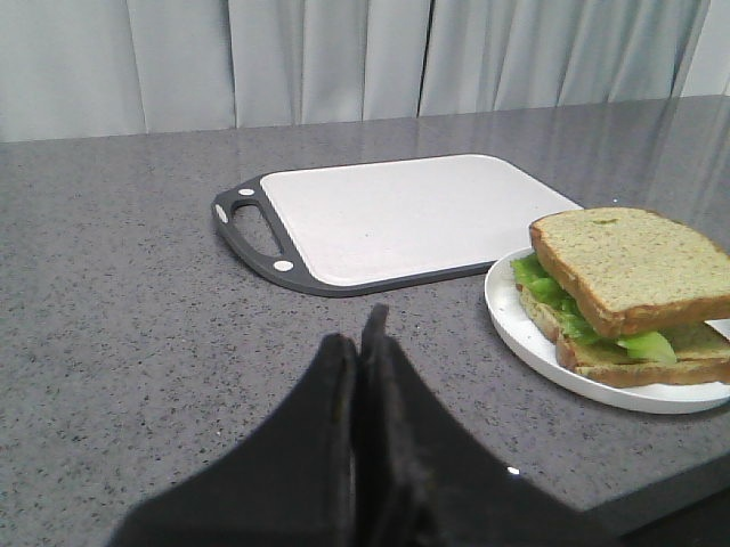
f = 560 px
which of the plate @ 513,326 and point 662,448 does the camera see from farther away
The plate @ 513,326
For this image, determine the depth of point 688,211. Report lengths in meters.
0.60 m
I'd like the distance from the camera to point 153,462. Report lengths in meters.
0.29 m
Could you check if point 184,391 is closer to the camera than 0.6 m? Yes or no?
Yes
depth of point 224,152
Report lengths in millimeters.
684 mm
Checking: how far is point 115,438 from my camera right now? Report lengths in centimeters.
30 cm
